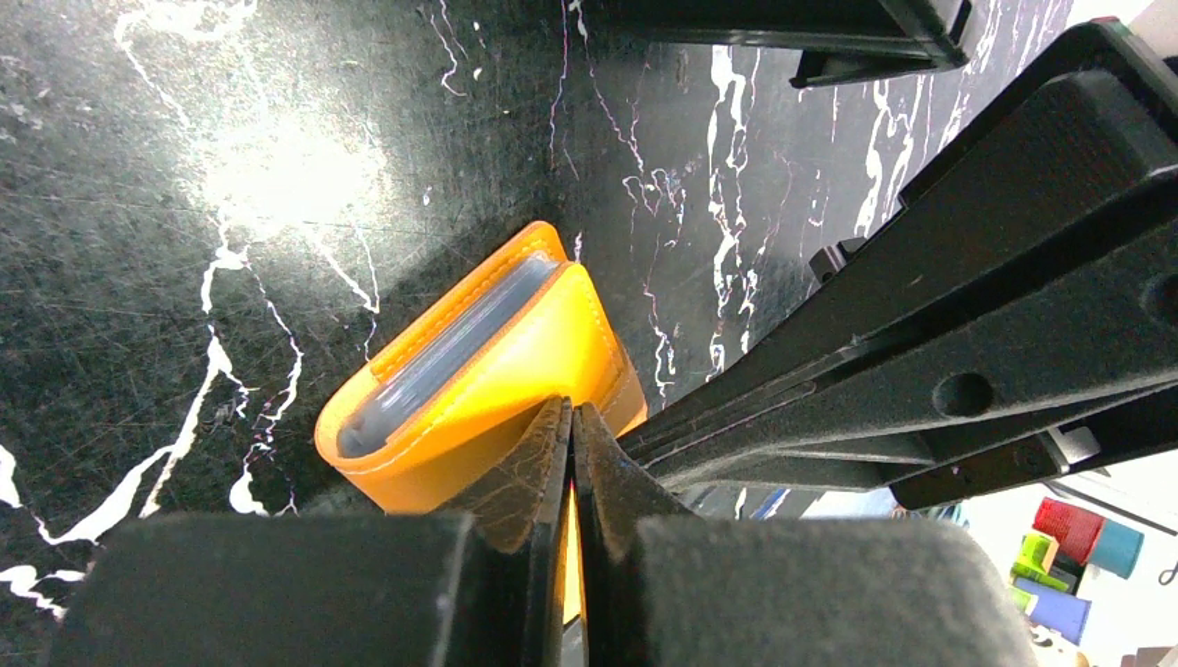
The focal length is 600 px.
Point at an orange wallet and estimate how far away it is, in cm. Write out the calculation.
Pixel: (456, 420)
Opposite edges: (368, 497), (601, 310)
Span in the image = √((601 - 368)² + (497 - 310)²) = 299 px
Real span ≈ 6.5 cm
Distance = focal length · real span / span in the image = 600 · 6.5 / 299 = 13.0 cm
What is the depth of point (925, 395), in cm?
11.3
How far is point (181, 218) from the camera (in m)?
0.10
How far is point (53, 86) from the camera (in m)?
0.08
